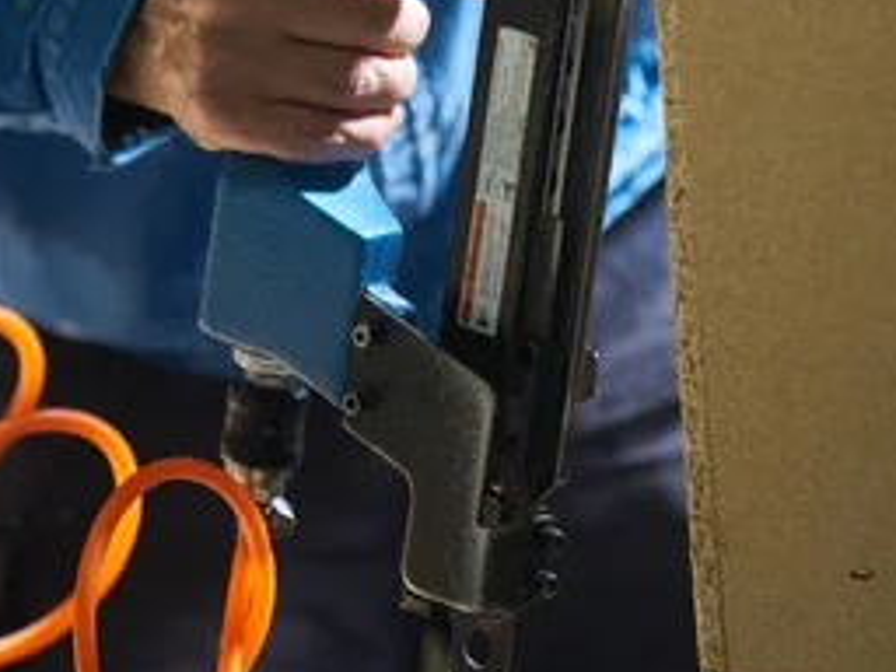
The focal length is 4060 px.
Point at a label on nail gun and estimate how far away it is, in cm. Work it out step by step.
Pixel: (498, 183)
Opposite edges: (477, 330), (519, 33)
Size in the image = sqrt((519 - 477)**2 + (330 - 33)**2) = 300 px
Actual size ~ 9.4 cm
Distance from the camera = focal length * actual size / size in the image = 4060 * 9.4 / 300 = 127.2 cm
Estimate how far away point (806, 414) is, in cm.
114.4
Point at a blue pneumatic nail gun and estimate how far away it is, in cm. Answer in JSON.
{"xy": [544, 78], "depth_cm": 125.5}
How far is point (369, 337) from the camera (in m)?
1.31
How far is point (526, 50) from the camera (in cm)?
125.7
